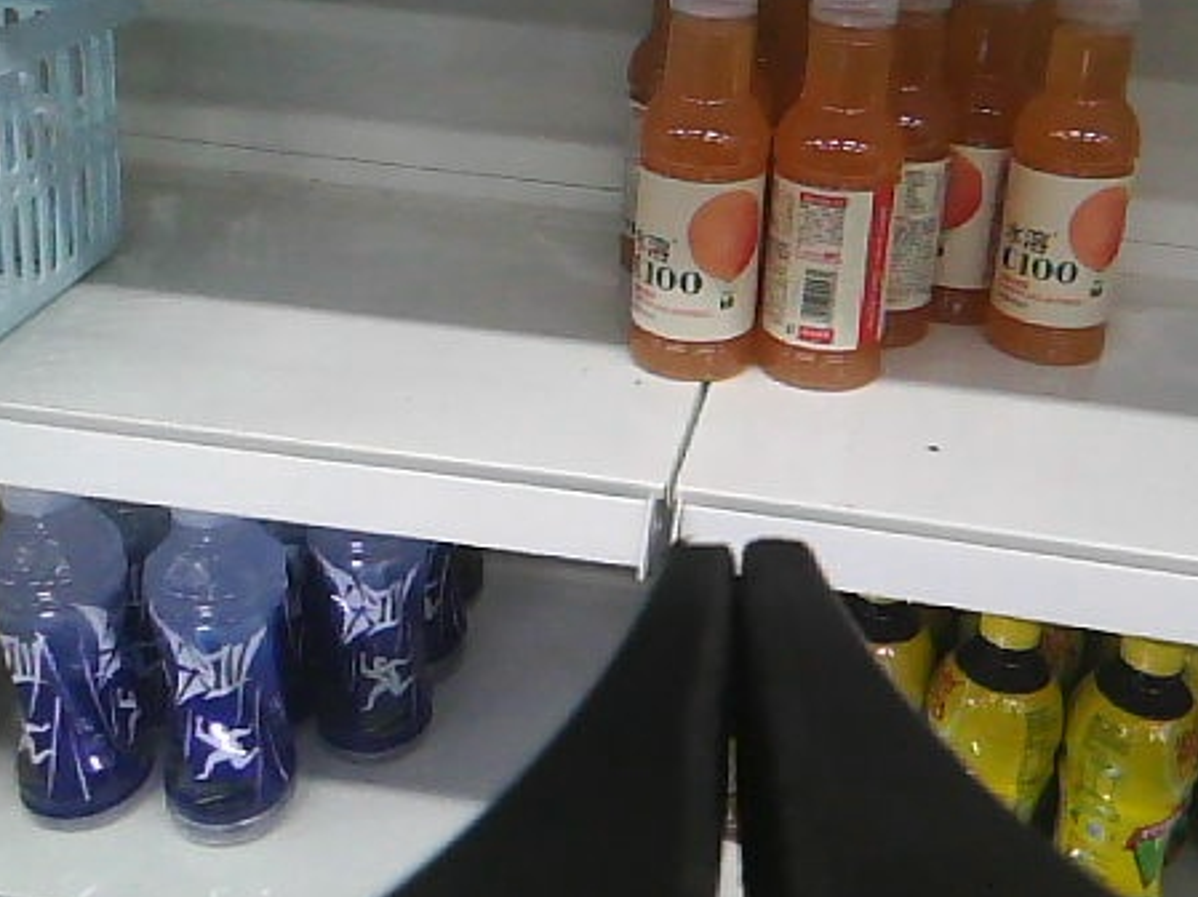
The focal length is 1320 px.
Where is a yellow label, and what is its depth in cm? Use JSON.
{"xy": [1007, 735], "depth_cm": 65.9}
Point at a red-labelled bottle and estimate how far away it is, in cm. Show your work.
Pixel: (703, 134)
Opposite edges: (642, 166), (764, 176)
Span in pixels = sqrt((764 - 642)^2 + (176 - 166)^2) = 122 px
True span: about 5.8 cm
Depth = focal length * true span / span in pixels = 1320 * 5.8 / 122 = 62.8 cm
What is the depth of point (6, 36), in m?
0.577
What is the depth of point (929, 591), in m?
0.551
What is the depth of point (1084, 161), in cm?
66.4
